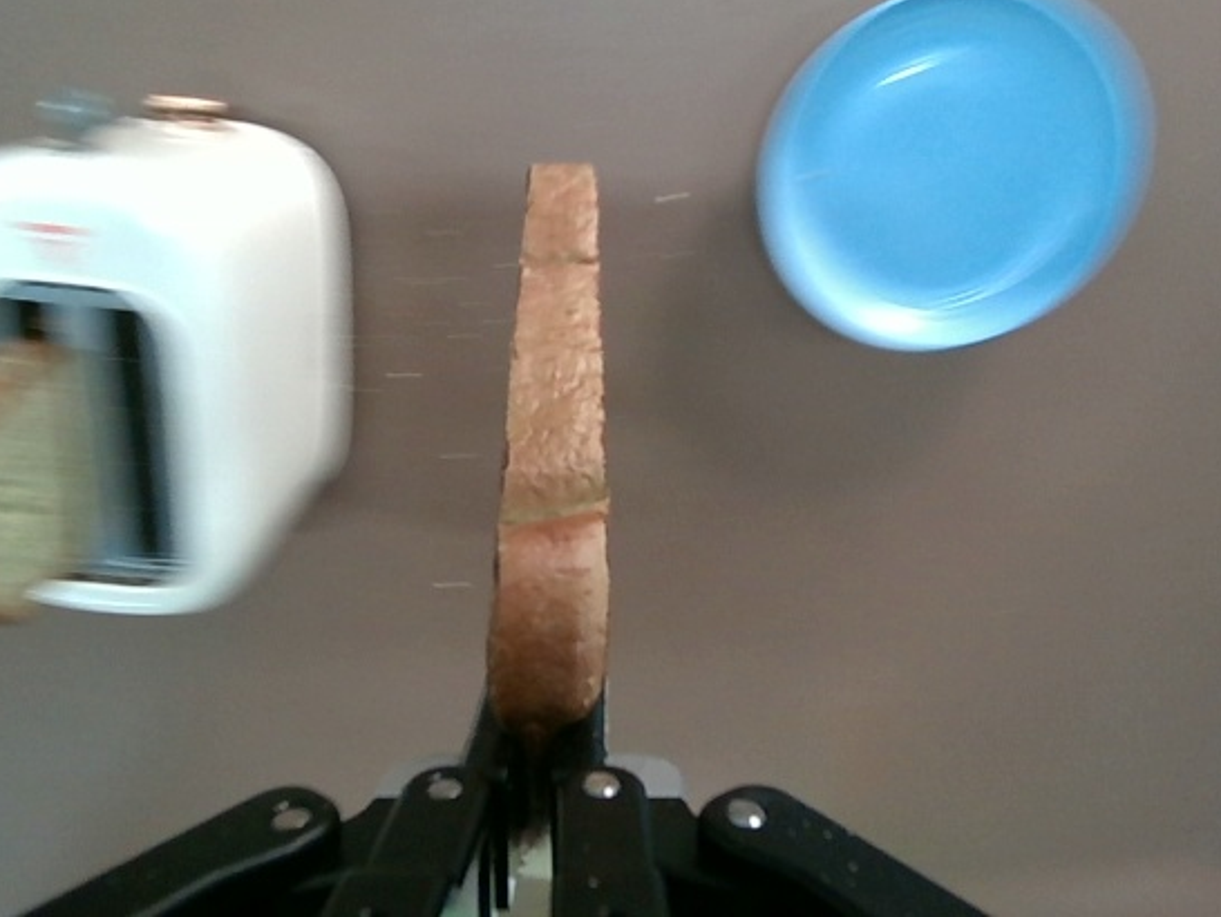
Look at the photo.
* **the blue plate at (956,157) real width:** 23 centimetres
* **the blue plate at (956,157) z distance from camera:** 49 centimetres
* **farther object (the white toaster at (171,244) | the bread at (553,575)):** The white toaster
